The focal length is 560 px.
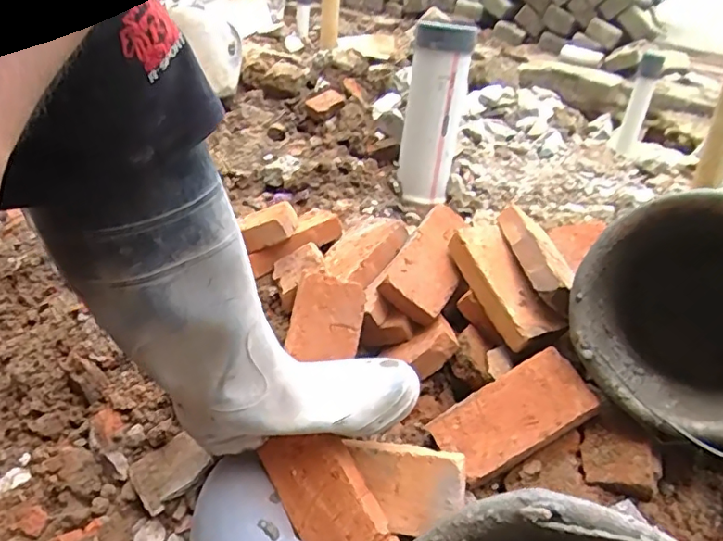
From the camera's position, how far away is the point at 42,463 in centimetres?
75.4

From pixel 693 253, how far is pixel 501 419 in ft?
1.05

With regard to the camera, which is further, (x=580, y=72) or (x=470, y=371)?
(x=580, y=72)

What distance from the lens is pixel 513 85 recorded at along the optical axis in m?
1.69

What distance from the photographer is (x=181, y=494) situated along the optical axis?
694 mm

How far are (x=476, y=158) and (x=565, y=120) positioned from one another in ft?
1.32

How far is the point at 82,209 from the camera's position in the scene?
0.44m

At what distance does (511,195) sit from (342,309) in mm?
598

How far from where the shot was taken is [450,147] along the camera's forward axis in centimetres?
121.4

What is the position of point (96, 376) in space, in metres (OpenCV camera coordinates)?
(-0.371, 0.149, 0.782)

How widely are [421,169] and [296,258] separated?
45.8cm

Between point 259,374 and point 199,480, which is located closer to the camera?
point 259,374

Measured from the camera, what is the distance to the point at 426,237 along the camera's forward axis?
2.714 ft

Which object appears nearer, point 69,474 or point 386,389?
point 386,389

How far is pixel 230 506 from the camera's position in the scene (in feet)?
2.10

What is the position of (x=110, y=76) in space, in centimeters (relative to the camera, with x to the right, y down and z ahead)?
(-16.7, -13.0, 37.2)

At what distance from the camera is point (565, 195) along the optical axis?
1163mm

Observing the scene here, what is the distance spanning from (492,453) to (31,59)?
0.59 meters

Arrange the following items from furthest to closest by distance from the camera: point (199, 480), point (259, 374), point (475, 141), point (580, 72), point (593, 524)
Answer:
1. point (580, 72)
2. point (475, 141)
3. point (199, 480)
4. point (259, 374)
5. point (593, 524)

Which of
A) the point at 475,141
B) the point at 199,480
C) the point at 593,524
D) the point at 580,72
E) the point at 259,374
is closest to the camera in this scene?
the point at 593,524

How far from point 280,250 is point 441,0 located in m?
1.72

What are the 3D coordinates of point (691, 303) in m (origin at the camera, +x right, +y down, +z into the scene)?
(0.450, 0.045, 0.760)

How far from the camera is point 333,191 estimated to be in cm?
112.7
